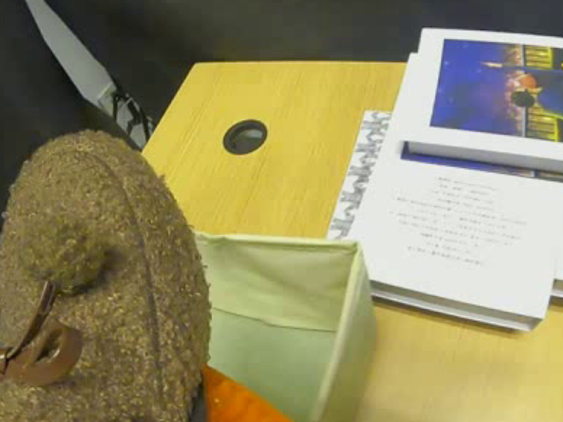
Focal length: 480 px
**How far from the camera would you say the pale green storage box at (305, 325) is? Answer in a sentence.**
It's about 39.8 cm away.

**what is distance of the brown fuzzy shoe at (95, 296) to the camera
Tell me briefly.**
Depth: 11.7 cm.

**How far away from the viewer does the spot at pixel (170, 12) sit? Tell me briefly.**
Depth: 67.6 cm.

